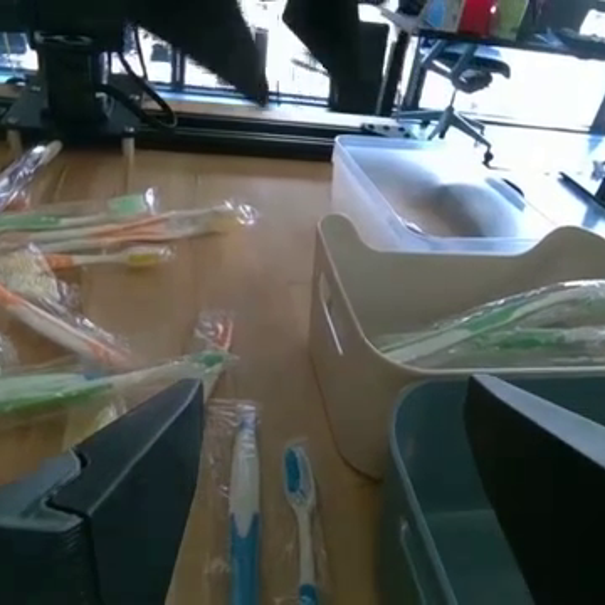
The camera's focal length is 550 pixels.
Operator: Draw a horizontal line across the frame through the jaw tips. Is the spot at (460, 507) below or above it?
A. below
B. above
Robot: A
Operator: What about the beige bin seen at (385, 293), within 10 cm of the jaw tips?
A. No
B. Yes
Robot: A
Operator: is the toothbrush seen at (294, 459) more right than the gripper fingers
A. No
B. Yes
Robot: A
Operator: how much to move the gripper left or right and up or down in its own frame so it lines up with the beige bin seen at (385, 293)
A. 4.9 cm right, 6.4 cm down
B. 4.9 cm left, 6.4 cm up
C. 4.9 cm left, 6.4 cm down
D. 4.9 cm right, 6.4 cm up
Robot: A
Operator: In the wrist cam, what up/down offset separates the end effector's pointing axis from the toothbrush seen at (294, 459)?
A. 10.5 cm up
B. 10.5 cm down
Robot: B
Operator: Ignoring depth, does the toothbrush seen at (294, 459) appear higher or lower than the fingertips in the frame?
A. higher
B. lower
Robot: B
